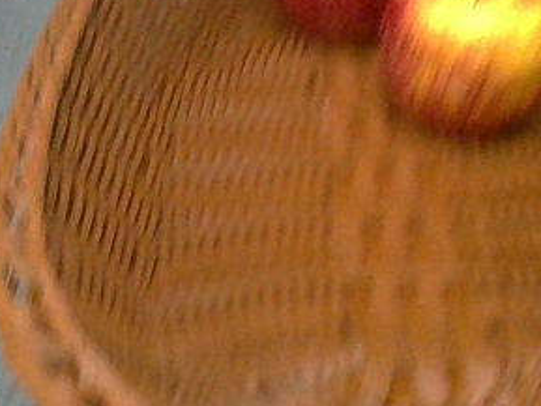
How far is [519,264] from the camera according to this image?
0.258m

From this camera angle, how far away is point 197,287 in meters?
0.245

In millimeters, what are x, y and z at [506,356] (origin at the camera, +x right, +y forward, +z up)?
(72, 230, -47)

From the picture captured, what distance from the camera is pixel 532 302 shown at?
247 mm

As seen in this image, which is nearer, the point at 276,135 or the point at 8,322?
the point at 8,322

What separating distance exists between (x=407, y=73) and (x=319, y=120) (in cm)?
4.3

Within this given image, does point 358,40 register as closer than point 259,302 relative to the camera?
No

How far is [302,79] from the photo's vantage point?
33.2 cm

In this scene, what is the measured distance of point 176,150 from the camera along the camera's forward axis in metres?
0.294

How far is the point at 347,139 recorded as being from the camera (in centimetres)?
30.4

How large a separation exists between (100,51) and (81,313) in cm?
12.1

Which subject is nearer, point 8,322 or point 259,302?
point 8,322

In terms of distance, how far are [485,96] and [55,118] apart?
0.154 metres

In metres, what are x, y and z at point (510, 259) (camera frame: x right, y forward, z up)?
(0.082, 0.260, -0.019)

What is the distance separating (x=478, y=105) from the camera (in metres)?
0.281

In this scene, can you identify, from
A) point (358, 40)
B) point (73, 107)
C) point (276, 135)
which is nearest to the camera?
point (73, 107)

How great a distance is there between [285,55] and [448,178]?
0.329 feet

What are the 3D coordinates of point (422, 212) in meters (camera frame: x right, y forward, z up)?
(0.055, 0.275, -0.004)

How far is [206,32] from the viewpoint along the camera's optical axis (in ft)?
1.151

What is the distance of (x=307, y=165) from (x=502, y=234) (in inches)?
2.99

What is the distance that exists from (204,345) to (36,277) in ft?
0.230

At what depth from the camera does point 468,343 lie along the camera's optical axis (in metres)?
0.234

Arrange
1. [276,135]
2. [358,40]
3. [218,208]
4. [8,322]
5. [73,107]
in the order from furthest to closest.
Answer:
[358,40] → [276,135] → [218,208] → [73,107] → [8,322]
